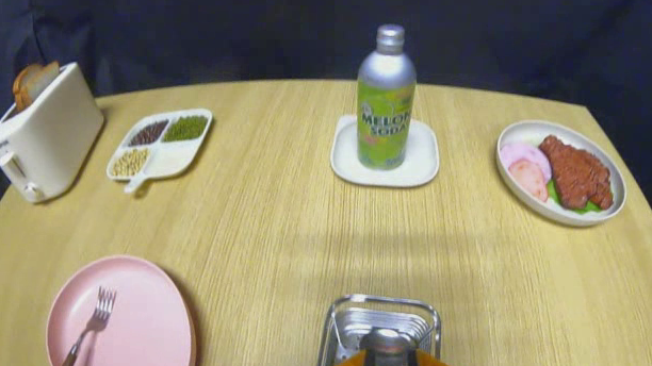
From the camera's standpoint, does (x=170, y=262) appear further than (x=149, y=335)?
Yes

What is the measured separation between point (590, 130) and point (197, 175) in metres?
0.642

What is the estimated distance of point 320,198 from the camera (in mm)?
412

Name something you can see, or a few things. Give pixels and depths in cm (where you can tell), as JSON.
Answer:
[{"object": "soda bottle", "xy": [387, 100], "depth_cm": 34.1}, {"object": "wire cutlery holder", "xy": [423, 316]}, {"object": "cream toaster", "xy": [46, 133]}, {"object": "spoon", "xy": [387, 343]}, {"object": "fork", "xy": [78, 347]}, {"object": "pink plate", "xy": [142, 355], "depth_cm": 27.3}]

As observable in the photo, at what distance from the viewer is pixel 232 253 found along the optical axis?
1.197 feet

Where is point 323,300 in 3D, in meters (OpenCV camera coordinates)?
(-0.006, 0.127, 0.316)

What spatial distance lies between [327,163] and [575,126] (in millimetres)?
435

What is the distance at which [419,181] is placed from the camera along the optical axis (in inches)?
15.97

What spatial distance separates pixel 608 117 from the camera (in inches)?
22.86

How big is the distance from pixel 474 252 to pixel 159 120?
53.3 cm

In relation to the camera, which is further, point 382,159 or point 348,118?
point 348,118

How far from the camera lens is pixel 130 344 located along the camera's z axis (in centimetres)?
28.2

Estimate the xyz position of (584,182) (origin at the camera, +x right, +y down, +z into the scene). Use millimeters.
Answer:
(320, -9, 352)

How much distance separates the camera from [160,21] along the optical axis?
2.084ft

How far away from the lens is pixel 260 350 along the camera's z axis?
28.2 centimetres

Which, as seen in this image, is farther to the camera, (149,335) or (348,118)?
(348,118)

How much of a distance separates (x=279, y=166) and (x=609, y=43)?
65.6 centimetres

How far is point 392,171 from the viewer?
1.397ft
